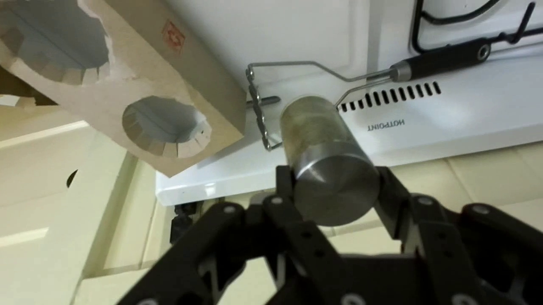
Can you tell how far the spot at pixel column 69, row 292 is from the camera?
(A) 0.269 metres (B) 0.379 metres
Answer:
(B)
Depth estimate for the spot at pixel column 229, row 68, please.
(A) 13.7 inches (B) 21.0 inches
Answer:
(A)
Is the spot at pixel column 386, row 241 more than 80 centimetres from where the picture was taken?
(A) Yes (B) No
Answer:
(B)
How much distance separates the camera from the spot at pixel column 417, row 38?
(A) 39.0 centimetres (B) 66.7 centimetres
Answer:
(A)
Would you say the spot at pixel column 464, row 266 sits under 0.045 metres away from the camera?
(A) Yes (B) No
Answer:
(B)
